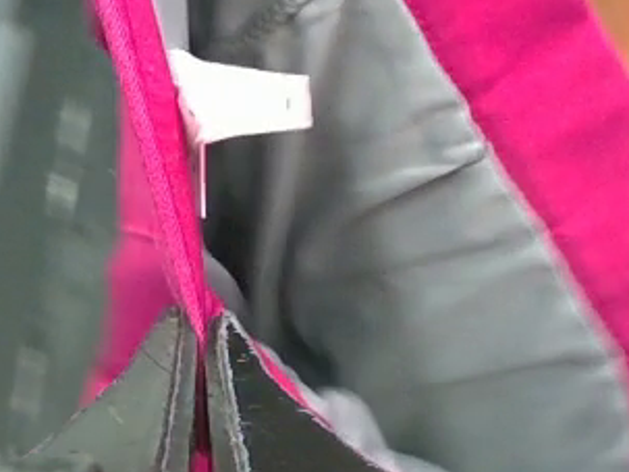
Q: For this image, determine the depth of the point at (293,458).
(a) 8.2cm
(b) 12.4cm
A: a
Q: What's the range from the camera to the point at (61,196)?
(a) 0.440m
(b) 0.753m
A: a
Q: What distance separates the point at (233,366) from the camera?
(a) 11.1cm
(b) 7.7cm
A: a
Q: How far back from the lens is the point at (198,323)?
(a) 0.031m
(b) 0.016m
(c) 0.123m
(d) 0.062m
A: c
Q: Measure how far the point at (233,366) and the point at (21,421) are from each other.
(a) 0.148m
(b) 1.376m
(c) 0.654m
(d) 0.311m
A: d
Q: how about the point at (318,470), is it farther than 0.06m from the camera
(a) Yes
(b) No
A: a
